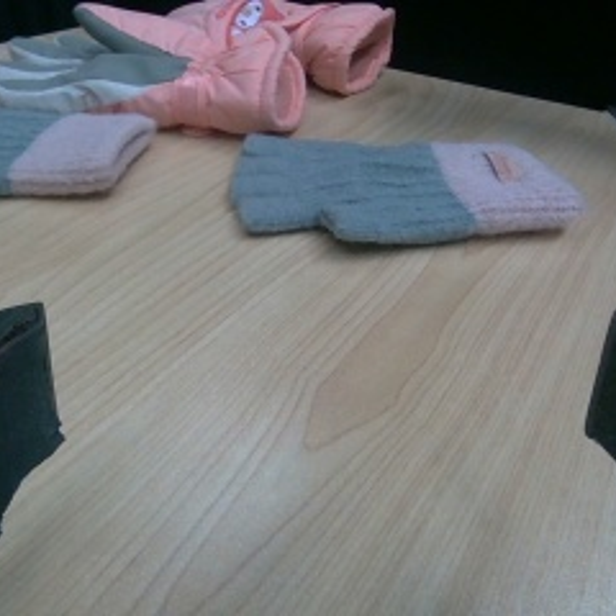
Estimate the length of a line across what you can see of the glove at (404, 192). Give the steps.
Physical size ≈ 16.2 cm
Opposite edges: (232, 187), (581, 198)
Apparent size = √((581 − 232)² + (198 − 187)²) = 349 px
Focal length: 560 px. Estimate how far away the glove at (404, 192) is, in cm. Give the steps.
Distance from the camera = focal length × physical size / apparent size = 560 × 16.2 / 349 = 26.0 cm
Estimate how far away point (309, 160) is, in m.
0.290
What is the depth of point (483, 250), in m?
0.245
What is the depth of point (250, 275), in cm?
22.5
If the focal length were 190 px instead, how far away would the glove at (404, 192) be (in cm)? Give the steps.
Distance from the camera = focal length × physical size / apparent size = 190 × 16.2 / 349 = 8.8 cm
